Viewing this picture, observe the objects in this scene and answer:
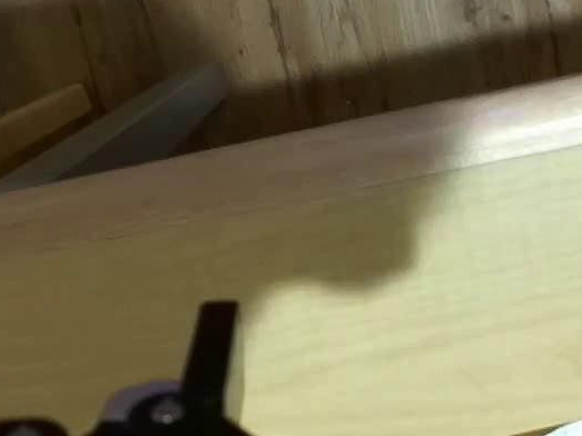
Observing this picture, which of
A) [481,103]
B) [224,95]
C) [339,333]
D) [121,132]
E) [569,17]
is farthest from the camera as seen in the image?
[224,95]

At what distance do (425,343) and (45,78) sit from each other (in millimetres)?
962

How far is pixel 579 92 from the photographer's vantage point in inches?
13.45

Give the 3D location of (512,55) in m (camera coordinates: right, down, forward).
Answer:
(0.292, -0.214, 1.075)

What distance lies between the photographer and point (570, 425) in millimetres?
381

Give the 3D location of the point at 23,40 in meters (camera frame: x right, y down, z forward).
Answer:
(-0.381, -0.253, 1.192)

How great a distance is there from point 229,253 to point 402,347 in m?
0.092

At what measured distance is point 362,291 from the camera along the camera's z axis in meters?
0.374

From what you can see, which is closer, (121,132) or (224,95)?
(121,132)

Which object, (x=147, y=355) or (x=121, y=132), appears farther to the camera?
(x=121, y=132)

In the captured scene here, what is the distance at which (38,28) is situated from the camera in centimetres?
118.4

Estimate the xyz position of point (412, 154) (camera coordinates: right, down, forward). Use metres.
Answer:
(0.053, -0.028, 0.354)

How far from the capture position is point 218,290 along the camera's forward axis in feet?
1.249

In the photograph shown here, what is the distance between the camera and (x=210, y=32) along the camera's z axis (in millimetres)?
1146

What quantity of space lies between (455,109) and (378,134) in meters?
0.035

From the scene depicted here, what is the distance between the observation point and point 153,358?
394 millimetres

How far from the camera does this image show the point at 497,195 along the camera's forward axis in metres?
0.355

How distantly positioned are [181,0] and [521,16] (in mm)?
456

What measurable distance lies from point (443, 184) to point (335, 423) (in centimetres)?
13.0

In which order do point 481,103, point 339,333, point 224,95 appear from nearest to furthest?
point 481,103 < point 339,333 < point 224,95

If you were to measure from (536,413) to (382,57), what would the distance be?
0.788 m

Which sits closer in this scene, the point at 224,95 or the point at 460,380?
the point at 460,380

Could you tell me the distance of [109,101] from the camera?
1.199m
